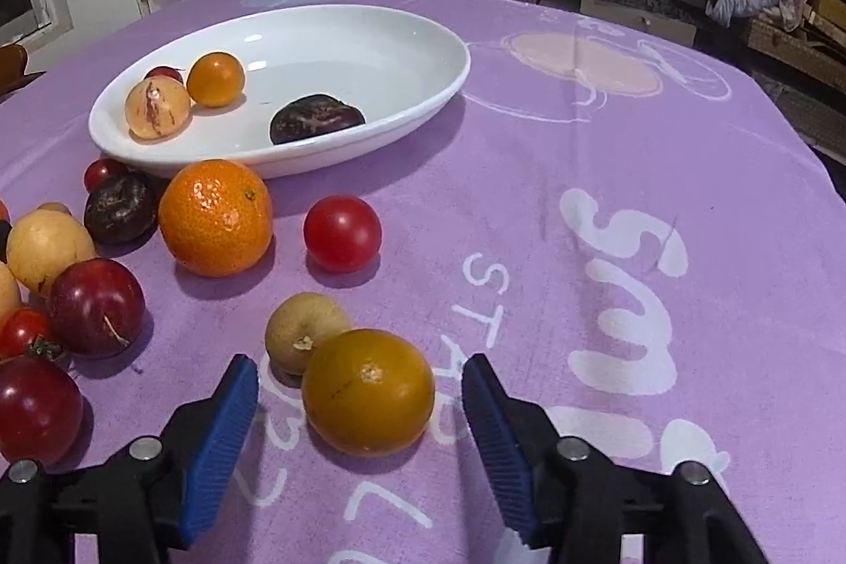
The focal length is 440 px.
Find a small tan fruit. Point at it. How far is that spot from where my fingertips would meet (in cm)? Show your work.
Where the fingertips would meet: at (363, 376), depth: about 12.9 cm
Small tan fruit: at (305, 332), depth: about 13.7 cm
Ahead = object depth - fingertip depth = 13.7 - 12.9 = 0.8 cm
Right of the fingertips: about -1.8 cm
Down from the fingertips: about -1.2 cm
Distance = sqrt(ahead^2 + right^2 + down^2) = sqrt(0.8^2 + (-1.8)^2 + (-1.2)^2) = 2.3 cm
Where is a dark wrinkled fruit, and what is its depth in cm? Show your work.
Position in the image: (318, 119)
Opposite edges: (270, 127), (351, 106)
Apparent span = sqrt((351 - 270)^2 + (127 - 106)^2) = 84 px
Physical span: about 4.3 cm
Depth = focal length * physical span / apparent span = 440 * 4.3 / 84 = 22.5 cm
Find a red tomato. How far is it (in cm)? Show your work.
Position in the image: (342, 234)
Opposite edges: (303, 235), (382, 235)
Apparent span = 382 - 303 = 79 px
Physical span: about 3.1 cm
Depth = focal length * physical span / apparent span = 440 * 3.1 / 79 = 17.3 cm
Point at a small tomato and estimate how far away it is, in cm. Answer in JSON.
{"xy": [25, 332], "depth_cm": 13.4}
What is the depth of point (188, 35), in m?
0.332
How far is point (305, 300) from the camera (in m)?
0.144
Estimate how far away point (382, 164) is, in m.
0.234
